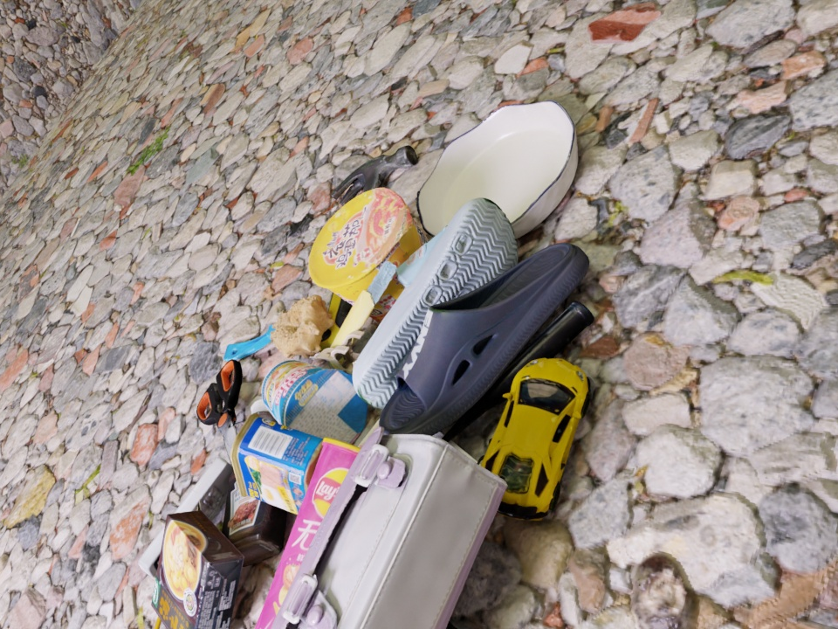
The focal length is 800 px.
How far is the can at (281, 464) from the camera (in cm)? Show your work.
Edges: (231, 447), (311, 476)
Physical size across the view ≈ 8.7 cm
Size in the image = √((311 − 231)² + (476 − 447)²) = 85 px
Distance from the camera = focal length × physical size / size in the image = 800 × 8.7 / 85 = 81.9 cm
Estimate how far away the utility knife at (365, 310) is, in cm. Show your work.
Edges: (396, 266), (323, 350)
Physical size across the view ≈ 12.2 cm
Size in the image = √((396 − 323)² + (350 − 266)²) = 111 px
Distance from the camera = focal length × physical size / size in the image = 800 × 12.2 / 111 = 87.9 cm
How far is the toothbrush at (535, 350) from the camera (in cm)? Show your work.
Edges: (449, 439), (586, 307)
Physical size across the view ≈ 17.8 cm
Size in the image = √((586 − 449)² + (439 − 307)²) = 190 px
Distance from the camera = focal length × physical size / size in the image = 800 × 17.8 / 190 = 74.9 cm
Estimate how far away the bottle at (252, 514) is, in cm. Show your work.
Edges: (223, 431), (285, 537)
Physical size across the view ≈ 13.8 cm
Size in the image = √((285 − 223)² + (537 − 431)²) = 123 px
Distance from the camera = focal length × physical size / size in the image = 800 × 13.8 / 123 = 89.8 cm
